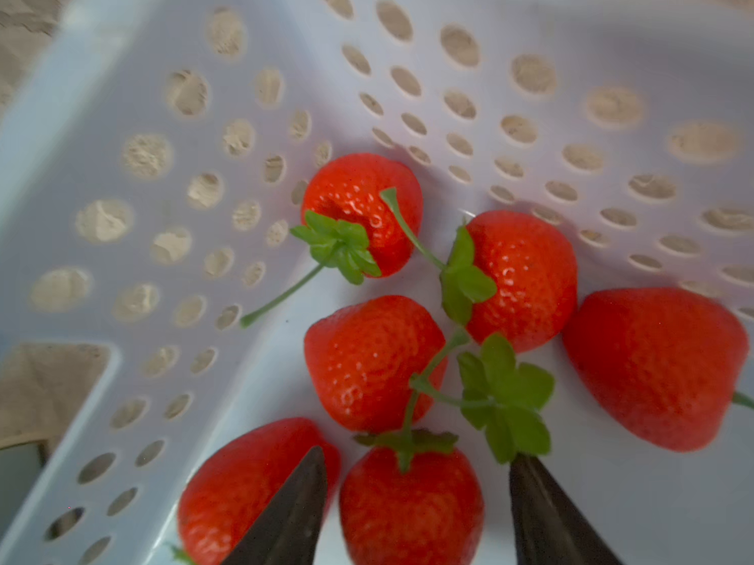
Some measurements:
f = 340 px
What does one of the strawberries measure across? 3.6 cm
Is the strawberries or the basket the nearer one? The basket
